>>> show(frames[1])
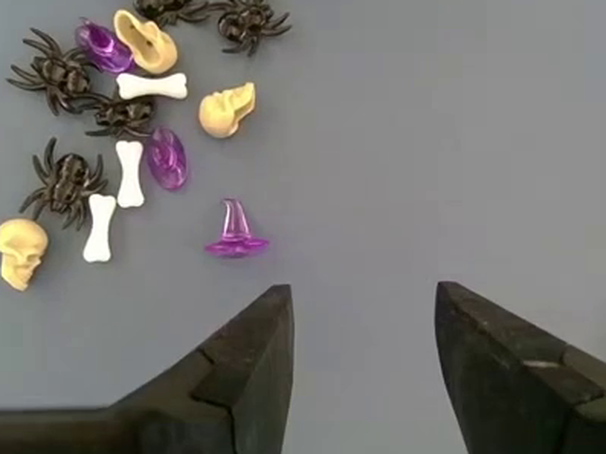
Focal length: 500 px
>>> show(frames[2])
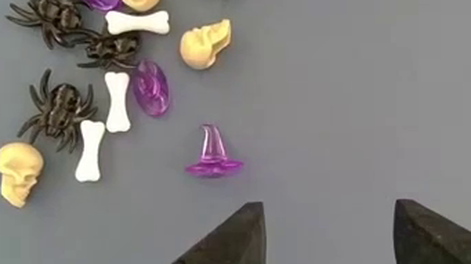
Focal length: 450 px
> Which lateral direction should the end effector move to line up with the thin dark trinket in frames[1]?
Left.
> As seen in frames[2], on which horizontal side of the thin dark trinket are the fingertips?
Right.
